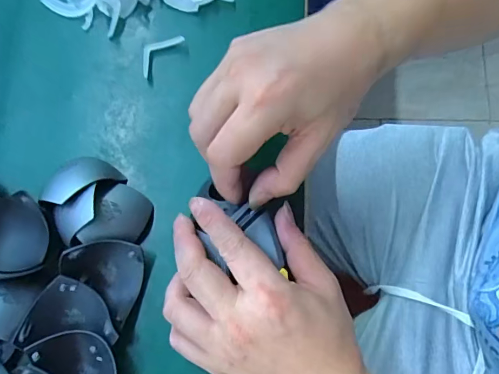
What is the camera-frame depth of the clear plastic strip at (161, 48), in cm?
35.4
